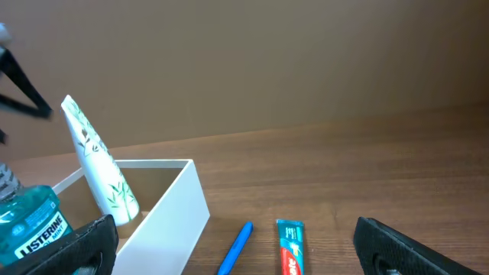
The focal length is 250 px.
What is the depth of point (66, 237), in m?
0.072
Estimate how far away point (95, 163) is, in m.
0.328
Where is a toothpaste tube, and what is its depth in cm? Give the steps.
Location: (291, 228)
Edge pixels: (280, 247), (302, 246)
Apparent size = √((302 - 280)² + (247 - 246)²) = 22 px
True size ≈ 2.6 cm
Depth = focal length · true size / apparent size = 250 · 2.6 / 22 = 29.5 cm
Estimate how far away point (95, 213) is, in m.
0.389
